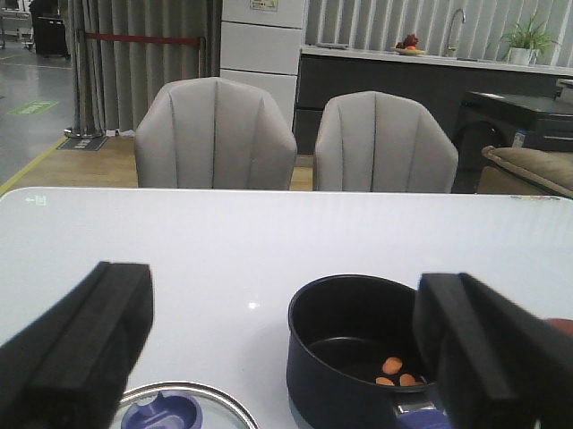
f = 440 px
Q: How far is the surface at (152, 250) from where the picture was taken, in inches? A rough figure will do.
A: About 27 in.
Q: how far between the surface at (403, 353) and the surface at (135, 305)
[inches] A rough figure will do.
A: About 18 in.
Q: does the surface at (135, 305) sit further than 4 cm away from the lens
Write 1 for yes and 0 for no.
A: 1
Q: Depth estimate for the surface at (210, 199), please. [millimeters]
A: About 905 mm.
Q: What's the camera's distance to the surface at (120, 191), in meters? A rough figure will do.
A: About 0.90 m.
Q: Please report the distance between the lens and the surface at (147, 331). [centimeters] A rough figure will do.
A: About 10 cm.
